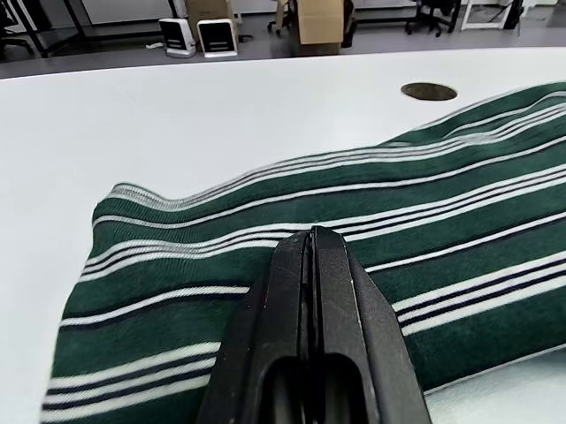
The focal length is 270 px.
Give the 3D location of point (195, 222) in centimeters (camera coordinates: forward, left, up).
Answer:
(13.0, 4.6, 0.2)

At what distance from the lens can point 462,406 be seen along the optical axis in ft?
0.278

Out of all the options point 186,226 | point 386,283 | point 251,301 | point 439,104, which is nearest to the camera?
point 251,301

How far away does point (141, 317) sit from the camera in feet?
0.282

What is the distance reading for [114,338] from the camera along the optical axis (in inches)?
3.29

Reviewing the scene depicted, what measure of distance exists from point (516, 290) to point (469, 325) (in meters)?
0.024

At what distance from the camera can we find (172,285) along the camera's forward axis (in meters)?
0.093

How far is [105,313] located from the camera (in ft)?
0.303

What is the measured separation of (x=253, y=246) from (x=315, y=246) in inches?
1.44

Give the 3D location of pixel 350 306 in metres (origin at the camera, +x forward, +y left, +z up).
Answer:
(0.060, -0.014, -0.018)

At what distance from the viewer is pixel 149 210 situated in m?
0.141

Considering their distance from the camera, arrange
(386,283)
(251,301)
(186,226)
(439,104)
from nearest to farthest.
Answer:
(251,301) → (386,283) → (186,226) → (439,104)

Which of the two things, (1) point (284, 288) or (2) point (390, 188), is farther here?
(2) point (390, 188)

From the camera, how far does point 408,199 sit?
0.443 ft

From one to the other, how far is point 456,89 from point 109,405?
0.354 m

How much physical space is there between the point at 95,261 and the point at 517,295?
0.166 meters

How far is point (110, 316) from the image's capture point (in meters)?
0.090

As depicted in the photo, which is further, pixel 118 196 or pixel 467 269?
pixel 118 196

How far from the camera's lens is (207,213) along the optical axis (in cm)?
13.4

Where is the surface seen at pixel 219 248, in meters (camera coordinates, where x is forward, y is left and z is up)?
(0.111, 0.029, -0.009)

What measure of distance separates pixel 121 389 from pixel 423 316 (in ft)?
0.303

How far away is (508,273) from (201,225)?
0.127m

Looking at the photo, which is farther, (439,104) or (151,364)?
(439,104)
